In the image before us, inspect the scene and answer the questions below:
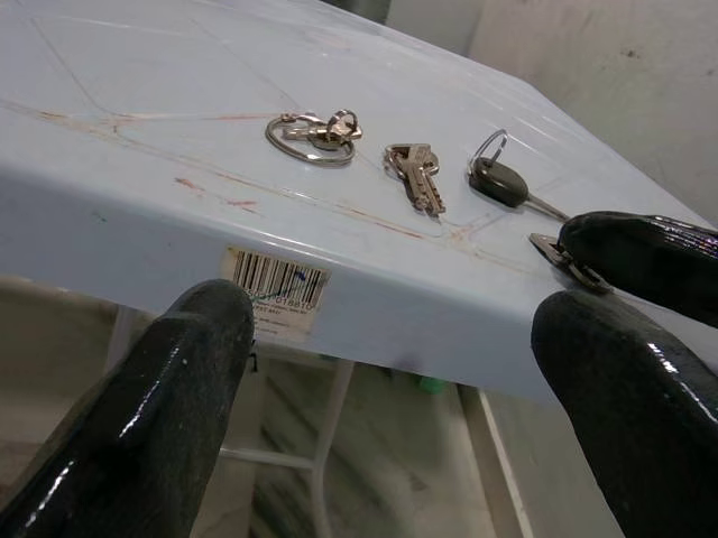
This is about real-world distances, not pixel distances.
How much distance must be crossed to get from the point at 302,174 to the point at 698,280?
0.158 meters

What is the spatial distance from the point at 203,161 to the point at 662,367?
15.8cm

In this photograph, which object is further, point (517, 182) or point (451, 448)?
point (451, 448)

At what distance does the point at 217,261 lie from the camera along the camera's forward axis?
151 millimetres

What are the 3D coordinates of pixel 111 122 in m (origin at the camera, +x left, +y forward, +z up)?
(0.095, 0.170, 0.055)

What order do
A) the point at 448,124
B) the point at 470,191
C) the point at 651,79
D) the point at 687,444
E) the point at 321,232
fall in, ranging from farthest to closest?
the point at 651,79 → the point at 448,124 → the point at 470,191 → the point at 321,232 → the point at 687,444

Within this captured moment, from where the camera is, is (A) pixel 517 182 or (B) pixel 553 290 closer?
(B) pixel 553 290

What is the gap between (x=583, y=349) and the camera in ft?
0.276

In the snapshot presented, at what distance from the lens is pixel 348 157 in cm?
21.8

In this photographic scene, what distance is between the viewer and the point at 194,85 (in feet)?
0.754

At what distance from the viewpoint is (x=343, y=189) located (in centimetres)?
19.7

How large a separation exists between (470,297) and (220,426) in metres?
0.109

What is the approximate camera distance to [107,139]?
6.29 inches

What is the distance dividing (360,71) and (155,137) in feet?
0.884

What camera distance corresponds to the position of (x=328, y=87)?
31.8 cm

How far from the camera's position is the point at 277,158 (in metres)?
0.198

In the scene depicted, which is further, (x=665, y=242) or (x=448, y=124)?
(x=448, y=124)

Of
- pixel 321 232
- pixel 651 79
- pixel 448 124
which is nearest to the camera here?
pixel 321 232

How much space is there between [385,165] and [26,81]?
153 millimetres

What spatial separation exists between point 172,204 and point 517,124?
399 mm

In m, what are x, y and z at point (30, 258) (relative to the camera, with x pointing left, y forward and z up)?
(0.106, 0.144, 0.003)

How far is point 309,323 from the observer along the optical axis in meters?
0.165

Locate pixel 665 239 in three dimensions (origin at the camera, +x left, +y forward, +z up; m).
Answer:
(-0.115, 0.175, 0.011)
